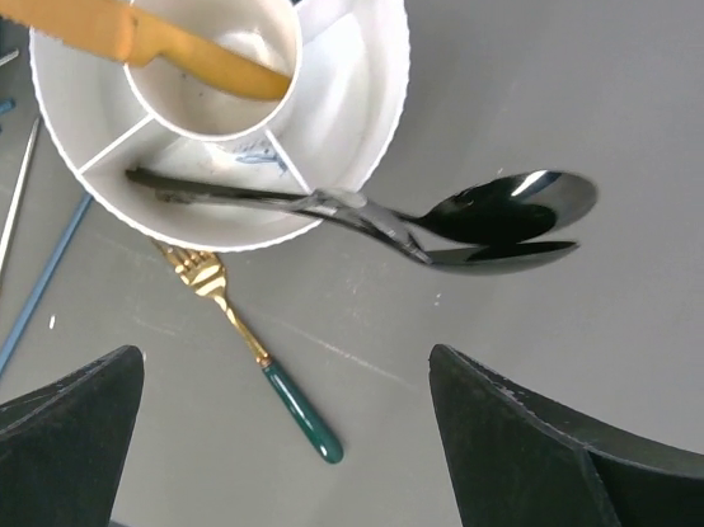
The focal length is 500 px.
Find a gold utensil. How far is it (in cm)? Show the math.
Location: (98, 23)
Opposite edges: (99, 55), (123, 1)
Size in pixels = √((123 − 99)² + (55 − 1)²) = 59 px
Physical size ≈ 1.9 cm
Depth = focal length × physical size / size in pixels = 500 × 1.9 / 59 = 16.1 cm
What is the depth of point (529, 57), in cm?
28.4
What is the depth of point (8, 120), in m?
0.287
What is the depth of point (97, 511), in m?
0.114
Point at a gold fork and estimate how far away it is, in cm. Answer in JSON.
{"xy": [202, 271], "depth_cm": 30.7}
